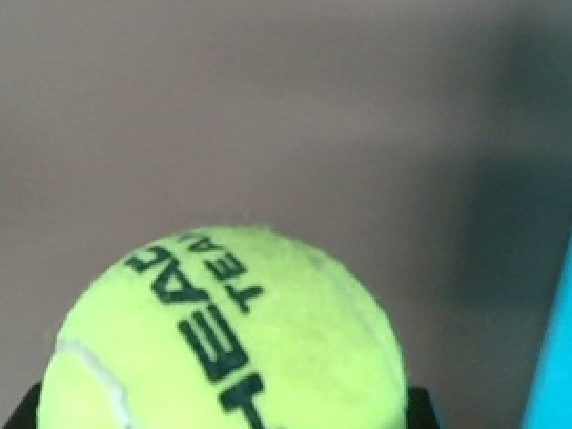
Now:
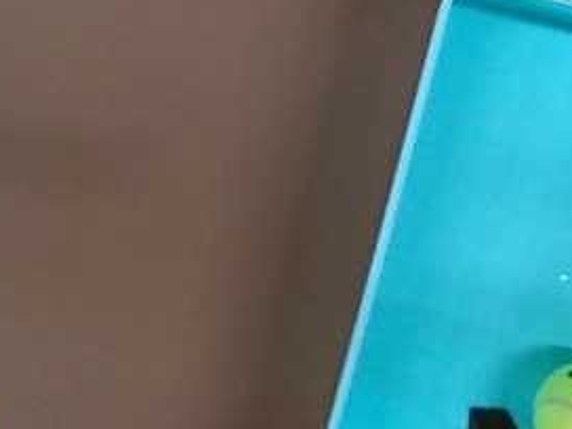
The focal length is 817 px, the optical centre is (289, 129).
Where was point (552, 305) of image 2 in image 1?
out of view
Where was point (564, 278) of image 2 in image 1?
out of view
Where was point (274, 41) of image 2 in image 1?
out of view
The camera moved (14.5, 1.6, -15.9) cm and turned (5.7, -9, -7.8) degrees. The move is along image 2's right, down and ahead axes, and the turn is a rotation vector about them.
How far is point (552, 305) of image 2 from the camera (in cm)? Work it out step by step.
Match in image 1: out of view, so can't triangulate
Depth by eye ≈ 48.7 cm
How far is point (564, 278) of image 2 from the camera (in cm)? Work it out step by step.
Match in image 1: out of view, so can't triangulate
Depth by eye ≈ 48.2 cm
